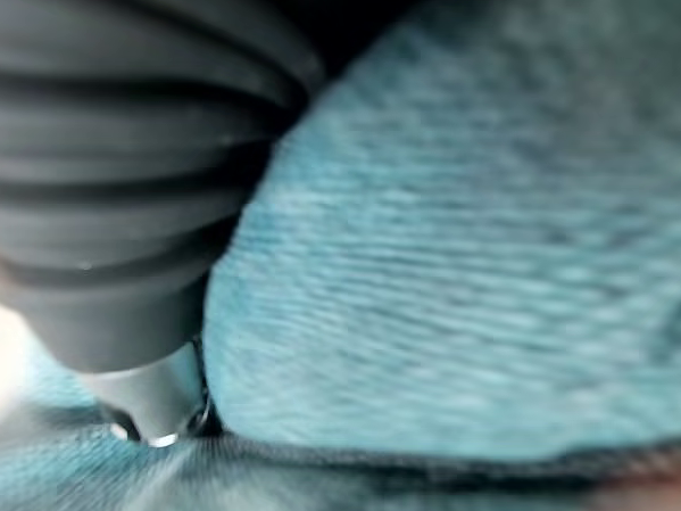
For this image, determine the depth of the cover near (359,281). (Unit: inches) Just the number.
=> 2.8
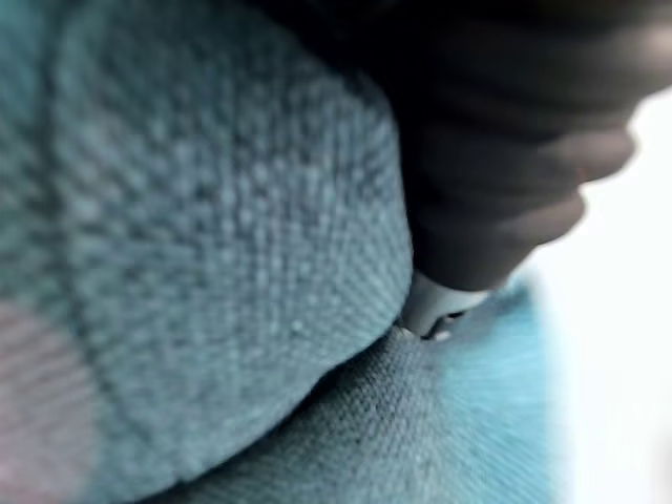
For this image, determine the depth of the teal cloth near (209,263). (Unit: inches) Just the number.
=> 1.6
